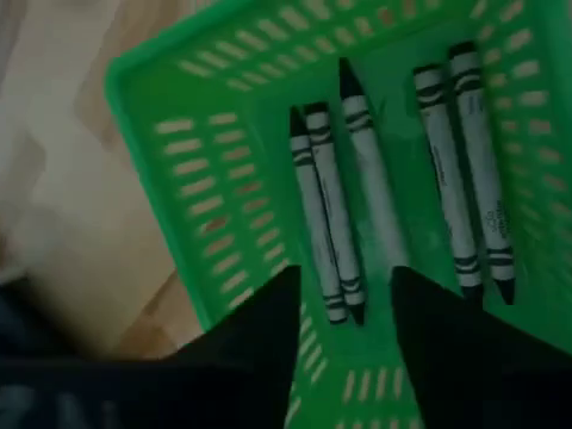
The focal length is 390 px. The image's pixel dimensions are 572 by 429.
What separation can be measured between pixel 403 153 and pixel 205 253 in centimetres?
7.8

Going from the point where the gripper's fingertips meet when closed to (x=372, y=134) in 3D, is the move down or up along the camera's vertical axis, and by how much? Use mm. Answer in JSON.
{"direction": "up", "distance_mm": 49}

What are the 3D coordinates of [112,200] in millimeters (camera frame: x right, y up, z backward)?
(-89, 7, -204)

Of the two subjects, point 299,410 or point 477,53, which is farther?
point 299,410

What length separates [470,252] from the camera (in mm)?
132

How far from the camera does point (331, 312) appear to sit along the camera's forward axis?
0.159 meters

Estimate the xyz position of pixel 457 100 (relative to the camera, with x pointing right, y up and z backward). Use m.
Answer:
(0.057, 0.038, -0.125)

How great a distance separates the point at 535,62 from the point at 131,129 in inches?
4.15

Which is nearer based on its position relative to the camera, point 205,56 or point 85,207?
point 205,56

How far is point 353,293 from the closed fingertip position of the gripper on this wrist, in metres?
0.047

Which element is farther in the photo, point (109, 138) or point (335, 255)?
point (109, 138)

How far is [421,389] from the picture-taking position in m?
0.083

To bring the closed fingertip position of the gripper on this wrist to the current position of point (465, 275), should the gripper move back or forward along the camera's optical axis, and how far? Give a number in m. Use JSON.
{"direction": "forward", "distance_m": 0.025}

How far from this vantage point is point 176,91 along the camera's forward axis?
0.126m

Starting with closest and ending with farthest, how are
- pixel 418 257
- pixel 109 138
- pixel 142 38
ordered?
1. pixel 418 257
2. pixel 142 38
3. pixel 109 138

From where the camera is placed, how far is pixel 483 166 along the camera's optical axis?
0.123 meters

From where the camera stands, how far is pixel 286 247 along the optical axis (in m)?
0.161

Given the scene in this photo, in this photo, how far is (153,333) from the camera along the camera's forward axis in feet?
0.726

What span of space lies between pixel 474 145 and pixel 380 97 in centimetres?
3.7

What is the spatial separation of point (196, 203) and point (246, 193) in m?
0.026

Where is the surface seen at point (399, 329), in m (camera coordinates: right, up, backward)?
(0.029, -0.029, -0.096)

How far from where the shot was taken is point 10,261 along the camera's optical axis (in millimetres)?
251

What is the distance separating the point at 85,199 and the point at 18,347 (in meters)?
0.102

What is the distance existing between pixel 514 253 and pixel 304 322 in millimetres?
85

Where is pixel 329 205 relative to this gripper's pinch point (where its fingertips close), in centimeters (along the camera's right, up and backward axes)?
(-0.1, 2.3, -3.9)

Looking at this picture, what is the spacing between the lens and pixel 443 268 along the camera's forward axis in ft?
0.469

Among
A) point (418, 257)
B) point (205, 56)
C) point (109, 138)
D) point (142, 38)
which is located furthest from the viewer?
point (109, 138)
